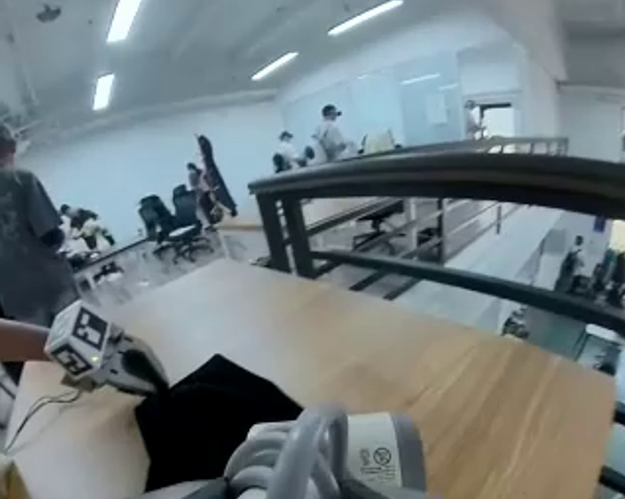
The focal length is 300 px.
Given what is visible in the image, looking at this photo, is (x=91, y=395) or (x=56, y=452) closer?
(x=56, y=452)

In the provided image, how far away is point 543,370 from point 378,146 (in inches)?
127.02

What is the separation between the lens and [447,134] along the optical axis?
4.984 metres

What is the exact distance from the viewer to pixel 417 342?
0.456 metres

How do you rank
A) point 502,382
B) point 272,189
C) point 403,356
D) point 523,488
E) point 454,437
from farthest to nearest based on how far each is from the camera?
point 272,189, point 403,356, point 502,382, point 454,437, point 523,488

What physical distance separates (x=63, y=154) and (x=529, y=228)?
6.927m

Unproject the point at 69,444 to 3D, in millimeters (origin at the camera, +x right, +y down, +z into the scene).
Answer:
(-402, 294, 320)

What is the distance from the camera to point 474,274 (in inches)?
23.17

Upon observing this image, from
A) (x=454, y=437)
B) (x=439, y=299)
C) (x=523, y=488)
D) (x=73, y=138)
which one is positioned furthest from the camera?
(x=73, y=138)

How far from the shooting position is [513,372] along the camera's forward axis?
1.163 ft

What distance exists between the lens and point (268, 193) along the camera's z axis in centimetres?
98.9

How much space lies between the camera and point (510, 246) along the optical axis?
9.104 feet

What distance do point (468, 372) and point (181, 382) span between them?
0.462m

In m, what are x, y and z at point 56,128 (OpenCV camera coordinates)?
(-4.209, -2.377, 4.140)

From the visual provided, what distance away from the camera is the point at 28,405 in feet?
1.403

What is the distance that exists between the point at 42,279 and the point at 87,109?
202.84 inches

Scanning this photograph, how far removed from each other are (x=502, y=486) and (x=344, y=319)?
15.41 inches

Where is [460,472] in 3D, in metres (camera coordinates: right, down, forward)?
(0.162, 0.217, 0.234)

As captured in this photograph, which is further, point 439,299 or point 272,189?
point 439,299

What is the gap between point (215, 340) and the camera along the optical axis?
1.898 feet

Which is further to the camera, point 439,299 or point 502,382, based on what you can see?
point 439,299

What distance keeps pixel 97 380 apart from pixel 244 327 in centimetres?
32.7

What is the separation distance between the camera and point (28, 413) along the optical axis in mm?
401
